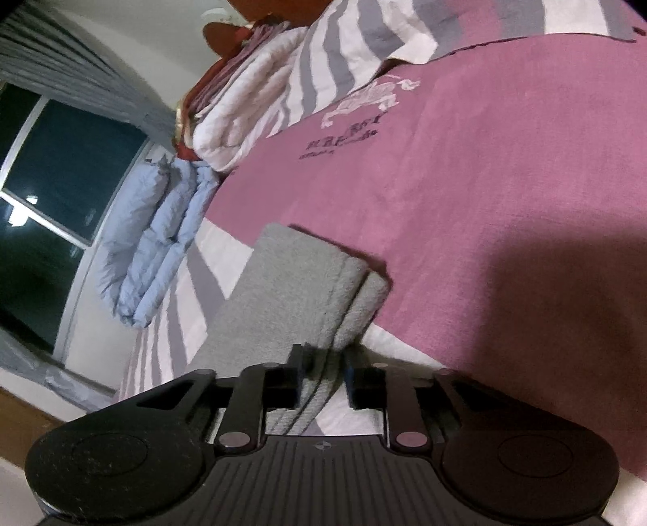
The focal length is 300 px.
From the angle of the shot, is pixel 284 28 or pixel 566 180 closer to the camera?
pixel 566 180

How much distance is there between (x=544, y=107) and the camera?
11.9cm

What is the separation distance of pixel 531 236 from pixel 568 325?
1.73 inches

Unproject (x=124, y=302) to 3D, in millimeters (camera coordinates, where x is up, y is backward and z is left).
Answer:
(-72, -782, 613)

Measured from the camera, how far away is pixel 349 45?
13.37 inches

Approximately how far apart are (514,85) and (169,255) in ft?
2.907

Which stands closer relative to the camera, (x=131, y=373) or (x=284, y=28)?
(x=284, y=28)

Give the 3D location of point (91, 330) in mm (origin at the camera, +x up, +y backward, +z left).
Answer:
(-325, -1466, 1469)

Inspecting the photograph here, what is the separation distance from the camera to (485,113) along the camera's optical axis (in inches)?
6.20

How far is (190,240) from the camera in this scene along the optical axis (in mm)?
812

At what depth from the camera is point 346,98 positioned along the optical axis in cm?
37.6

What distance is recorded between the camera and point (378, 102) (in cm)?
28.8

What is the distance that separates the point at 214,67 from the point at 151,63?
121.9cm

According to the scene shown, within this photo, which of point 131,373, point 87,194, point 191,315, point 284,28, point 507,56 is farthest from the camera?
point 87,194

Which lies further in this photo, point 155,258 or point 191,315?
point 155,258

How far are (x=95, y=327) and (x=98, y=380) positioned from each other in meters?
0.383

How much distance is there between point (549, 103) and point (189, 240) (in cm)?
87.3

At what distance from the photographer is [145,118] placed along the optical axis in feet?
4.326

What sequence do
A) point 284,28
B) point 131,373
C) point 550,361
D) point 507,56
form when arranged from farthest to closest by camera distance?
point 131,373 > point 284,28 > point 507,56 > point 550,361

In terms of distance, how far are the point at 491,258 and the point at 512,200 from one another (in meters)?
0.034

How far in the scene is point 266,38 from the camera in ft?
2.335

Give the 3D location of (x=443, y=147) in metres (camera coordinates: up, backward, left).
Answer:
(0.089, -0.177, -0.081)

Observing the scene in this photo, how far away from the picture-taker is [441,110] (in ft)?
0.640
